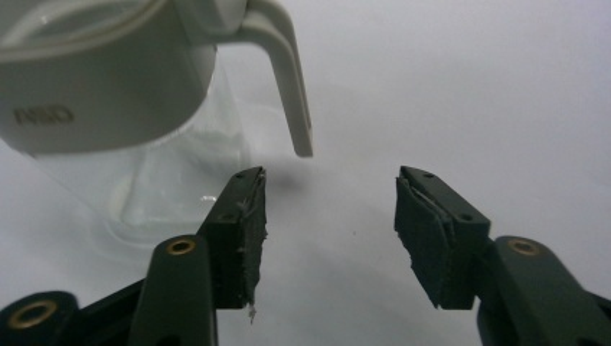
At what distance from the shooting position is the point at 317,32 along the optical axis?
0.256 m

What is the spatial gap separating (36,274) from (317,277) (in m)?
0.137

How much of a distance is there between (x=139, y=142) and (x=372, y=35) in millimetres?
210

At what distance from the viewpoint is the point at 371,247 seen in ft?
0.487

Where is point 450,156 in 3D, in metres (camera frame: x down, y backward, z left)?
(-0.010, -0.175, -0.082)

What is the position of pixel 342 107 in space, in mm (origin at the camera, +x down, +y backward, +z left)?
(-43, -204, -25)

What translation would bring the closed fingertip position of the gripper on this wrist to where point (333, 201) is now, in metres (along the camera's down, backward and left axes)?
(0.006, -0.051, -0.006)

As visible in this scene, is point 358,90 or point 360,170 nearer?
point 360,170

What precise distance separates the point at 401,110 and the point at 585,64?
0.447 ft

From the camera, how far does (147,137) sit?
0.098 m

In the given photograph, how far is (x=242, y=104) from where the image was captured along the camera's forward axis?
0.213 m

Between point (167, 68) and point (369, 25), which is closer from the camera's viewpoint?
point (167, 68)

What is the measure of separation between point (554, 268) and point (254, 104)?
184mm

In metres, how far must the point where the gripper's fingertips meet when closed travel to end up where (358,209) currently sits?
0.052

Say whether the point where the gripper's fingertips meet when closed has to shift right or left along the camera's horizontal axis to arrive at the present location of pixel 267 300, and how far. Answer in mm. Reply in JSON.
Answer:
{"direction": "left", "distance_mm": 25}

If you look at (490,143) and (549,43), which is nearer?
(490,143)

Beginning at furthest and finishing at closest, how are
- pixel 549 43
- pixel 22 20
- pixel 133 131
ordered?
pixel 549 43 → pixel 22 20 → pixel 133 131

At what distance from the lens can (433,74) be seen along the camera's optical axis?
217mm

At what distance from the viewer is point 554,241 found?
0.471ft

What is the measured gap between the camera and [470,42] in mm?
235

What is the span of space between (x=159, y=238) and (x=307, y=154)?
87 millimetres

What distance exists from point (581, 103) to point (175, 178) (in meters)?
0.250

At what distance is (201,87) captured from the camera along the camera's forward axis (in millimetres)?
106

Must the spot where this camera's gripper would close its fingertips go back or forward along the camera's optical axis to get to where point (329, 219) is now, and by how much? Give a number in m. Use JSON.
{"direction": "forward", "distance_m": 0.045}

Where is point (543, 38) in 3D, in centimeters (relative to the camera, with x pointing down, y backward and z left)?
(-10.2, -23.2, -18.0)

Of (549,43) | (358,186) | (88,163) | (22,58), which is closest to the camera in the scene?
(22,58)

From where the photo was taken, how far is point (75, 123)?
0.089 meters
